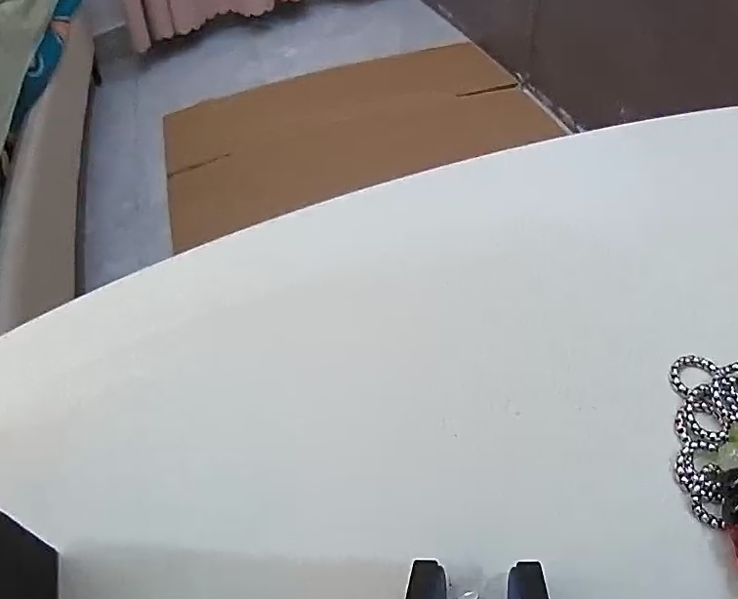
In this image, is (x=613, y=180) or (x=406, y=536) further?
(x=613, y=180)

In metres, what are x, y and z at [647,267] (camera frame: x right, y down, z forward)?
(0.086, -0.013, 0.175)

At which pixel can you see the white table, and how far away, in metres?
[370,352], 0.164 metres

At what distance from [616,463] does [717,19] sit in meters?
0.711

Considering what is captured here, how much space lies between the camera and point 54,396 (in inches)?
6.58

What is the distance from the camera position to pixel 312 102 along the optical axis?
45.06 inches

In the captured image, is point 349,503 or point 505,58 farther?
point 505,58

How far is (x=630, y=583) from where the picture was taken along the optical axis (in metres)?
0.113

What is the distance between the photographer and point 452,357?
0.159 metres

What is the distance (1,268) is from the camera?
1.662 feet

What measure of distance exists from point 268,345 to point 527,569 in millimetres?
95

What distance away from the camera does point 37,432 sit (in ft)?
0.521

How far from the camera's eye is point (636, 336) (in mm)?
158

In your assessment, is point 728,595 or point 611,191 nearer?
point 728,595

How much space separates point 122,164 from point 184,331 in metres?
1.056

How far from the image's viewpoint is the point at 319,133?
3.502ft

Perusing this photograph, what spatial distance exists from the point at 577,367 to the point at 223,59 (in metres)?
1.406

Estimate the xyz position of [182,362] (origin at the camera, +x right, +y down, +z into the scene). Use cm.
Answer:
(-5.5, 1.6, 16.9)
